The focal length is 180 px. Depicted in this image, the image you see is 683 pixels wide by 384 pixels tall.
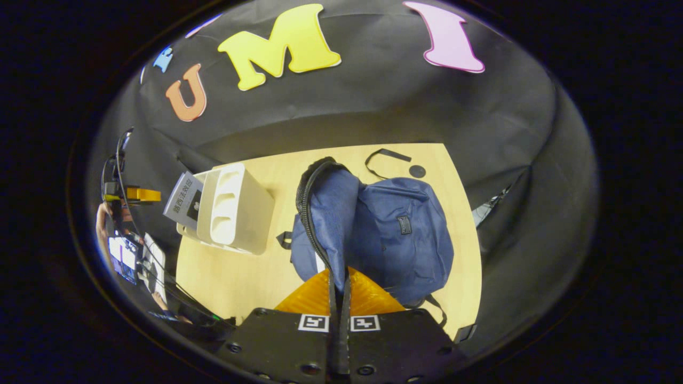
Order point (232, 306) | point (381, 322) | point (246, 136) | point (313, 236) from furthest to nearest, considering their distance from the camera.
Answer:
point (246, 136)
point (232, 306)
point (313, 236)
point (381, 322)

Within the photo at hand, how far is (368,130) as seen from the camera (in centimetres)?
54.6

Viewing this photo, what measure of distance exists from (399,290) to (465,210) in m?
0.313

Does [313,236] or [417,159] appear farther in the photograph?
[417,159]

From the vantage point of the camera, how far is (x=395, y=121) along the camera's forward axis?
0.495 metres

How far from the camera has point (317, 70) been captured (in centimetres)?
35.9

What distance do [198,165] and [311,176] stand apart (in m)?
1.058

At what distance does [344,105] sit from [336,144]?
0.189 metres

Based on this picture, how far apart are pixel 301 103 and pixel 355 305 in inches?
22.45

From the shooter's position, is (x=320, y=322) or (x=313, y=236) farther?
(x=313, y=236)

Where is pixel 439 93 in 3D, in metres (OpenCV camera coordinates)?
(0.281, -0.339, 0.358)

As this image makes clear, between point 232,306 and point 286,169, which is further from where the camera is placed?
point 286,169

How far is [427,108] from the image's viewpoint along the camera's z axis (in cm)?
42.1

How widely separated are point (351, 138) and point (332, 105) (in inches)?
6.40

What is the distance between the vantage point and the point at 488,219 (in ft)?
2.273

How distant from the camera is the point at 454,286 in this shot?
0.304 metres

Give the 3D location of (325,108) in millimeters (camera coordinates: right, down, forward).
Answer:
(-55, -310, 472)

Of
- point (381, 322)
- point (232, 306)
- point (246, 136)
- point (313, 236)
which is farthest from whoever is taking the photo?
point (246, 136)

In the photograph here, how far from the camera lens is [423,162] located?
0.527 meters

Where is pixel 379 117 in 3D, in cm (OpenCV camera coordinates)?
(11.4, -28.1, 48.4)

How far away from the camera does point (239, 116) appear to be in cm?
49.7

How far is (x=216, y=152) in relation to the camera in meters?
0.664

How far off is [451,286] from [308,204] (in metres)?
0.416
